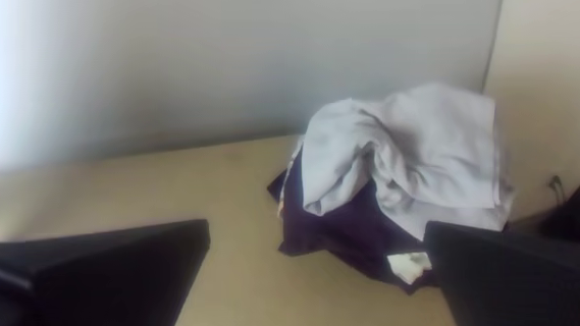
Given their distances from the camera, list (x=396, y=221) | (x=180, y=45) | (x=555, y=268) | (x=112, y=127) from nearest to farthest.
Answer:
(x=555, y=268) < (x=396, y=221) < (x=180, y=45) < (x=112, y=127)

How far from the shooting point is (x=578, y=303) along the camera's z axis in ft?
0.134

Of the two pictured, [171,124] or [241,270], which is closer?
[241,270]

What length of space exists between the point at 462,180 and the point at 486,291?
280 mm

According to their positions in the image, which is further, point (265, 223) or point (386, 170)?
point (265, 223)

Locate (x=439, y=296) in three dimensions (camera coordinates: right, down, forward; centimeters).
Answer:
(18.7, 17.4, 39.5)

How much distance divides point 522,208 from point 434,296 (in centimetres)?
113.0

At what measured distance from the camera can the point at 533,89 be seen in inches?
31.07

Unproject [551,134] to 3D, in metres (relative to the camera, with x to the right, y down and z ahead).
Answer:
(0.884, -0.082, 0.944)

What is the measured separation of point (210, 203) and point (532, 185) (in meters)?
1.214

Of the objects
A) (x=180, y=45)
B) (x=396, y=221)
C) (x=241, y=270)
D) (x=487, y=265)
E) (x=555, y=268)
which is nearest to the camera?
(x=555, y=268)

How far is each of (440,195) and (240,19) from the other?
45.2cm

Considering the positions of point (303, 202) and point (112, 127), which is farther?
point (112, 127)

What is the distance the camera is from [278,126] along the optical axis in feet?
2.492

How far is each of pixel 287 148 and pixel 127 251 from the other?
1.815 ft

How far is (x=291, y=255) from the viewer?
400mm

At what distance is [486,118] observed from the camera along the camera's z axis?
35.2 centimetres

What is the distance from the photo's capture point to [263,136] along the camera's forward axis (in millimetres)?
768

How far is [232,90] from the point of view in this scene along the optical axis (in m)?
0.680

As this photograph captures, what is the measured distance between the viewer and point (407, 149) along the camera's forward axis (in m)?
0.371

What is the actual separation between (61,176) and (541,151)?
1.391 metres

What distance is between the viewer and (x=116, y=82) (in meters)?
0.617

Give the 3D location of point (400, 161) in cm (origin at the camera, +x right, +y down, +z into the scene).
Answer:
(11.3, -0.1, 34.8)
